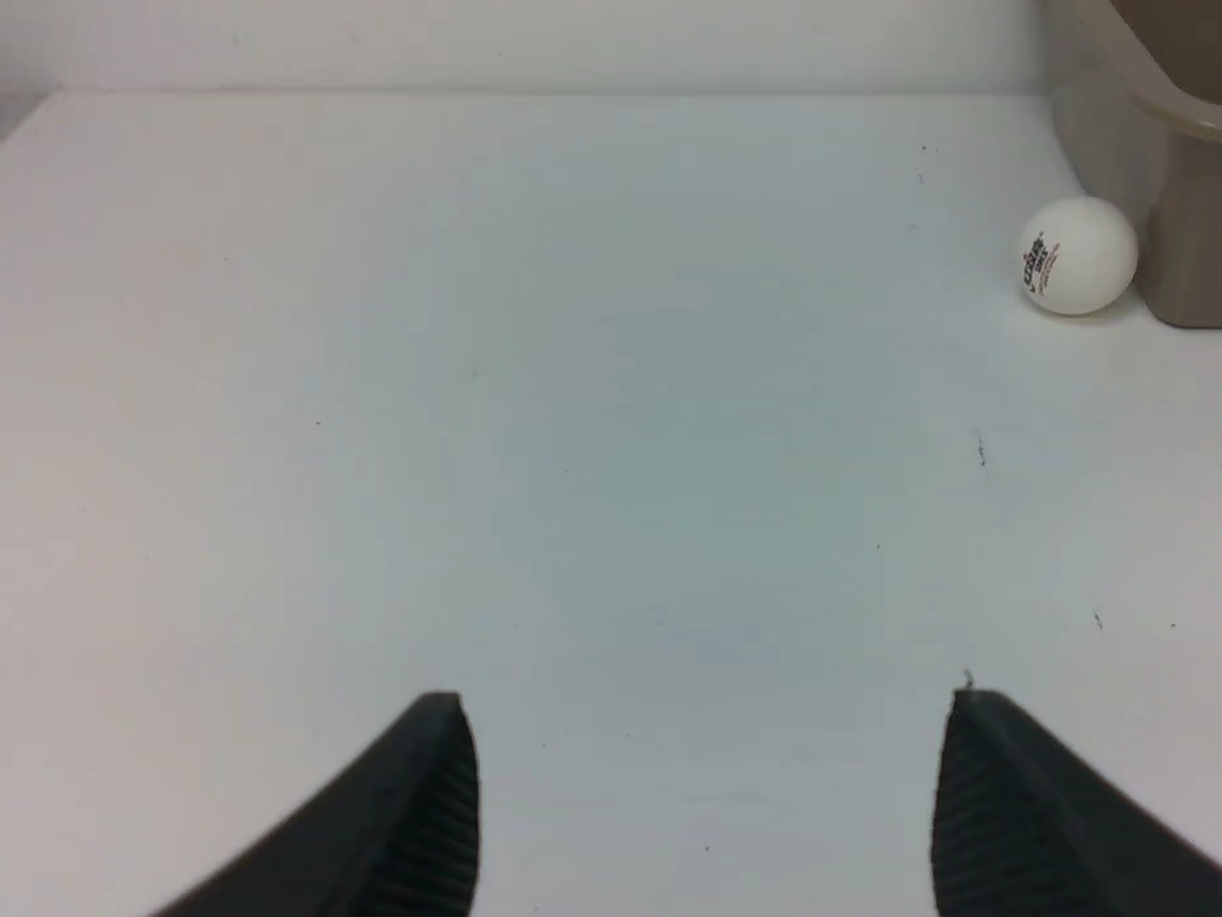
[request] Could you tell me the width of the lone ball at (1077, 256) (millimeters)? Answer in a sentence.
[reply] The lone ball at (1077, 256) has a width of 38 mm.
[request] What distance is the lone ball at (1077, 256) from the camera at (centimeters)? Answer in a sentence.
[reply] Looking through the camera, the lone ball at (1077, 256) is about 39.0 cm away.
